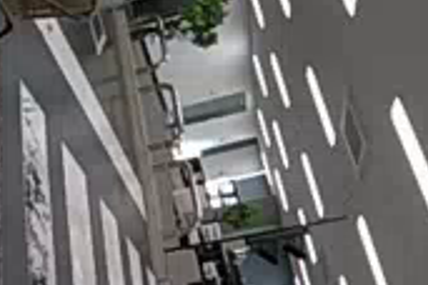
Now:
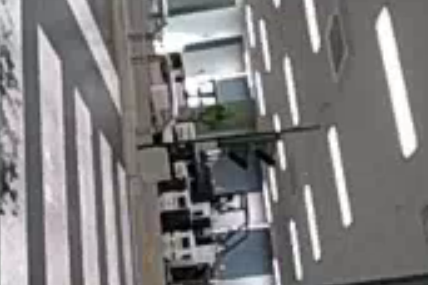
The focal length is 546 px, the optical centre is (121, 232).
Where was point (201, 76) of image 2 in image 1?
[221, 178]
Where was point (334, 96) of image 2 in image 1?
[357, 186]
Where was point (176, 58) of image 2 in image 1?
[195, 163]
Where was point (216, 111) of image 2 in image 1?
[239, 210]
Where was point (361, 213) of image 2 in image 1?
out of view
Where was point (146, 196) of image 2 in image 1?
out of view
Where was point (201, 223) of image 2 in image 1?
out of view
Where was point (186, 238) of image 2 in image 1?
out of view
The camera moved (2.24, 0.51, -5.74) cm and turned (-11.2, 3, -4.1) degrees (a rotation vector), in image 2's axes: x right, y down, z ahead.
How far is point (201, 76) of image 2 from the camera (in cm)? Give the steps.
Match in image 1: (221, 178)
Lens distortion: small
Without the rotation = (221, 178) rotated by (11.2, -3, 4.1) degrees = (202, 74)
Parallax in y = 74 - 76 = -2 px, too small to triangulate
Depth by eye ≈ 803.7 cm
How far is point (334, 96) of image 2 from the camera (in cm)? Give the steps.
Match in image 1: (357, 186)
Lens distortion: small
Without the rotation = (357, 186) rotated by (11.2, -3, 4.1) degrees = (337, 94)
Parallax in x = 337 - 334 = 3 px, too small to triangulate
Depth by eye ≈ 662.1 cm
